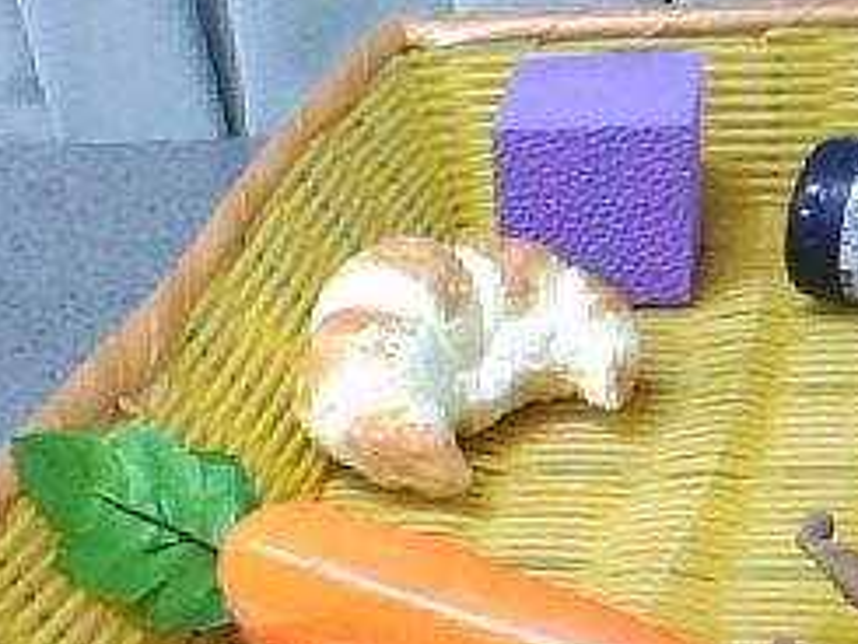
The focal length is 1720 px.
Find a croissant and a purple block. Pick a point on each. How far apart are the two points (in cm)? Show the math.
Croissant: at (436, 337), depth ≈ 46.7 cm
Purple block: at (597, 134), depth ≈ 50.7 cm
Difference across the image ≈ 8.1 cm
Depth difference = 50.7 - 46.7 = 4.0 cm
Total distance = √(difference across the image² + depth difference²) = √(8.1² + 4.0²) = 9.0 cm
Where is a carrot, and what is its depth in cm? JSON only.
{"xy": [386, 610], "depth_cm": 37.4}
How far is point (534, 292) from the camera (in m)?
0.483
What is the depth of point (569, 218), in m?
0.523
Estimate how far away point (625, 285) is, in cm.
53.4
